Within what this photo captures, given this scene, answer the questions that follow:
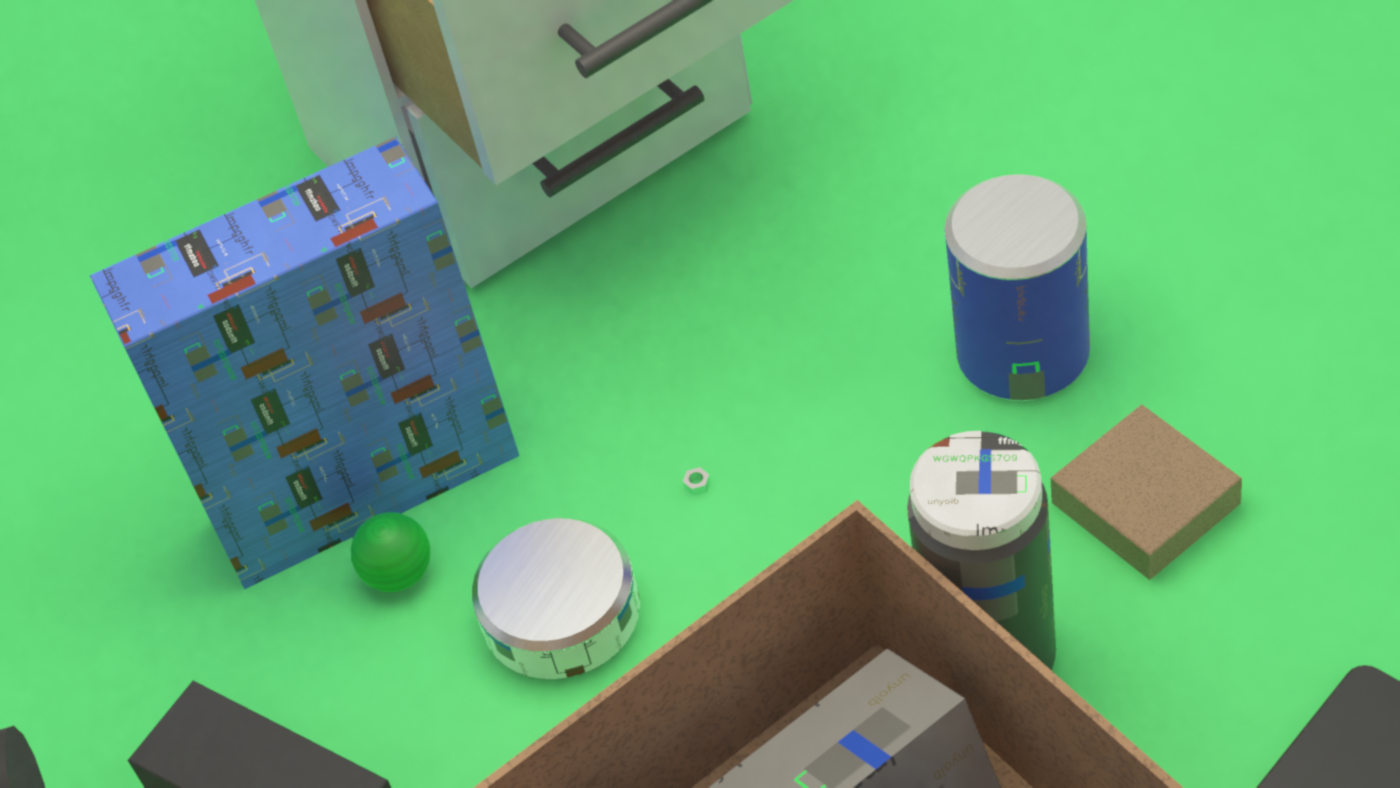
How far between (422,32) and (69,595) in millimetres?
377

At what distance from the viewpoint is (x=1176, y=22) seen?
1.54 m

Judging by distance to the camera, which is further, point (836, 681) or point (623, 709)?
point (836, 681)

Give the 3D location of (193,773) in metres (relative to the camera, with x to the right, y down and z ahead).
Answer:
(-0.251, 0.188, 1.235)

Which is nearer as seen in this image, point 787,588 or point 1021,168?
point 787,588

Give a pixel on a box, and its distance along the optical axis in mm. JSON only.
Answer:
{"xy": [1146, 491], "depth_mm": 1294}

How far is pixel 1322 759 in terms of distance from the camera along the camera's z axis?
1.20 m

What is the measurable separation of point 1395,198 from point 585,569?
516 millimetres

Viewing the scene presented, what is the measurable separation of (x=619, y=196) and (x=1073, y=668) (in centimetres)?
43.3

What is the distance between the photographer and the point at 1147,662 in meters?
1.26

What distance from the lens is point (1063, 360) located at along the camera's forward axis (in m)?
1.35

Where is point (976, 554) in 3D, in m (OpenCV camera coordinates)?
(0.128, 0.074, 1.151)

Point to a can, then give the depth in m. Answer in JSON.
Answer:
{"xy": [556, 598], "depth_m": 1.290}

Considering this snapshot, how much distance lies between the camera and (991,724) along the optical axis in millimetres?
1214

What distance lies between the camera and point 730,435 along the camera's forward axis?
138.6 centimetres

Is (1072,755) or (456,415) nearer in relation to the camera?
(1072,755)

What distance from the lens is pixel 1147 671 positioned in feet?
4.11

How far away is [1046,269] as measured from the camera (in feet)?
4.23

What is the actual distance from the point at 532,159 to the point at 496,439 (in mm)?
164
